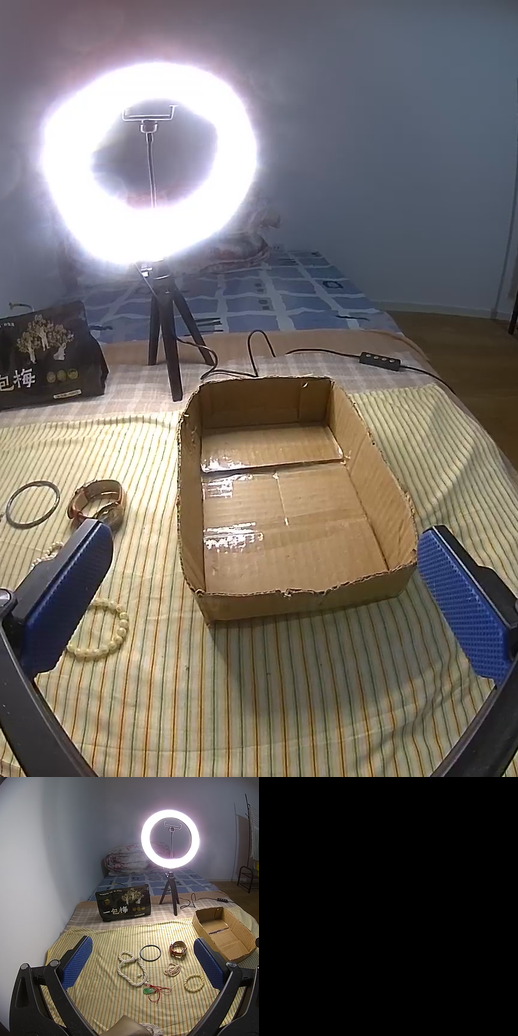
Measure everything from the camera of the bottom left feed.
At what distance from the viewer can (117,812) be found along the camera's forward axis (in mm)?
1267

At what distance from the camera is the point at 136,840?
57.00 inches

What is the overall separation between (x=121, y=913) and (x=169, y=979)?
35.3 centimetres

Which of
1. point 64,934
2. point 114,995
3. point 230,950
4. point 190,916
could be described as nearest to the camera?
point 114,995

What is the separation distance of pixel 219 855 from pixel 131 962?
2.164m

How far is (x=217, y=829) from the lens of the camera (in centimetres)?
129.9

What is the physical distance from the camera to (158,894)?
80.8 centimetres

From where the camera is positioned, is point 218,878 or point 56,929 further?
point 218,878

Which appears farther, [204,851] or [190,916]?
[204,851]

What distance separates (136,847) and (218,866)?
59.58 inches

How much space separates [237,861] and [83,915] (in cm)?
255.9

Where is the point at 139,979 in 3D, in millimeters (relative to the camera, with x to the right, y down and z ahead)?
(24, 208, 307)

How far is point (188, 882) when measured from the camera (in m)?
0.946

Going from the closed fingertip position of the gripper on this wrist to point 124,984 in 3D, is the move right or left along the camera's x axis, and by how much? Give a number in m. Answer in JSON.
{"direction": "left", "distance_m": 0.032}

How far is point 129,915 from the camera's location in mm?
566

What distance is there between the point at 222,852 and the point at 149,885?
1665 millimetres

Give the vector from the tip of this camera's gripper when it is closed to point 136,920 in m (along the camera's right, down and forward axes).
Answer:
(0.019, 0.032, 0.423)

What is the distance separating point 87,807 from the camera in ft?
2.425

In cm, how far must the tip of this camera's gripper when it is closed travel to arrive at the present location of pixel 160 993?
24.4

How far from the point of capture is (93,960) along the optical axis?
37.8 centimetres

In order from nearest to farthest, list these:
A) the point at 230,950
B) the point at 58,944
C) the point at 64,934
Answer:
1. the point at 230,950
2. the point at 58,944
3. the point at 64,934

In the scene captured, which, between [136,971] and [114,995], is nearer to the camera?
[114,995]

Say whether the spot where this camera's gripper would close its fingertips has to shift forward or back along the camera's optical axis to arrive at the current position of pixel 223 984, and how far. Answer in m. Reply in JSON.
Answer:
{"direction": "back", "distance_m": 0.082}

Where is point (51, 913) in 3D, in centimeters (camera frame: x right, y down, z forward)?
(-35.1, 3.5, 46.4)

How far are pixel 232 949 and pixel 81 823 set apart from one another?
1138 mm

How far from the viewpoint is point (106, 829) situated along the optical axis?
134.7 centimetres

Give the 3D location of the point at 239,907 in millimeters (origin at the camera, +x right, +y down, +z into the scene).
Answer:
(612, 11, 483)
